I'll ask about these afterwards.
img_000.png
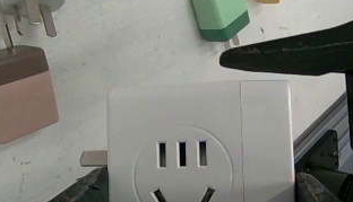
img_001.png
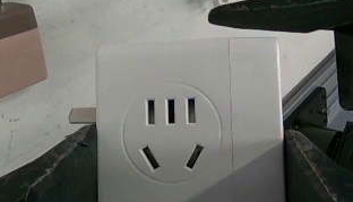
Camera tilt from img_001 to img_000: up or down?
up
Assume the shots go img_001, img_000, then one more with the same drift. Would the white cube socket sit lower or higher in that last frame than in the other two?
lower
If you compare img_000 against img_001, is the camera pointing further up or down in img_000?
up
